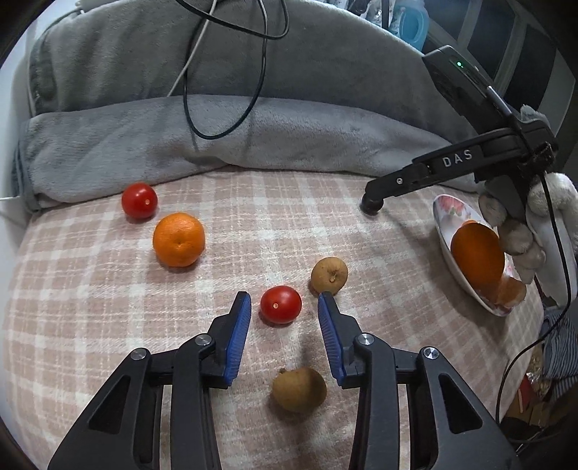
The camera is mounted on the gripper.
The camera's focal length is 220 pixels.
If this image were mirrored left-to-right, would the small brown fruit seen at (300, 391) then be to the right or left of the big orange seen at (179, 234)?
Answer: left
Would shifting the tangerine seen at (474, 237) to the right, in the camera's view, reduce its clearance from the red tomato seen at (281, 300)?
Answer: no
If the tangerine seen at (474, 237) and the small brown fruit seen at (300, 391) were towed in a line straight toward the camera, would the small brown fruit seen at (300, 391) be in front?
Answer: yes
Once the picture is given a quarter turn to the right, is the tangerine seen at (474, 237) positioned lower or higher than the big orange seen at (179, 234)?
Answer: lower
